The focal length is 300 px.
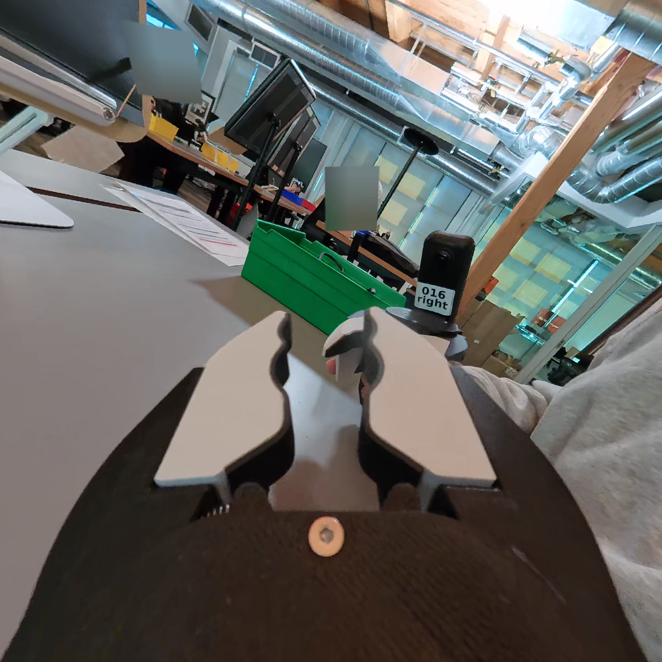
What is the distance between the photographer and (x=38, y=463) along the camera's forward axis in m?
0.150

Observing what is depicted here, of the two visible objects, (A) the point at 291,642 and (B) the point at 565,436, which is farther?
(B) the point at 565,436

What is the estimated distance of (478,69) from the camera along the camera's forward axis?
3.675 m

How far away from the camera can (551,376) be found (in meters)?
4.252

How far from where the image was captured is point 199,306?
1.212 feet

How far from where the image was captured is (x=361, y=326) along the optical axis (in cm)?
24.5

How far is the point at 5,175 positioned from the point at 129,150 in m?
2.283

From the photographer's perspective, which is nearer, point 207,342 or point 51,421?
point 51,421

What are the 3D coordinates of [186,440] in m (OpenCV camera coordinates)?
(-0.034, 0.026, 0.070)

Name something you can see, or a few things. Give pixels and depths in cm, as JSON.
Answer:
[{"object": "green bin", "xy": [303, 277], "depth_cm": 49.6}, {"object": "grey desk", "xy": [91, 323], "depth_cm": 25.1}]

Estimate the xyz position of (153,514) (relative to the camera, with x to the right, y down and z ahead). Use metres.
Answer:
(-0.034, 0.035, 0.056)

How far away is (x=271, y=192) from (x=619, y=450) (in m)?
4.406

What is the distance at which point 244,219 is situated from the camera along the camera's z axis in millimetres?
3394

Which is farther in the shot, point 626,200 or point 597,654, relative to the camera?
point 626,200

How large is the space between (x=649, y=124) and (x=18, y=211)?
11.651ft

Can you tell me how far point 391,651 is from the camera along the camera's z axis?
0.127 ft

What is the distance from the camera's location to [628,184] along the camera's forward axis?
2.947m

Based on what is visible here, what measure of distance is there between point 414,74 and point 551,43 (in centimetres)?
232.9
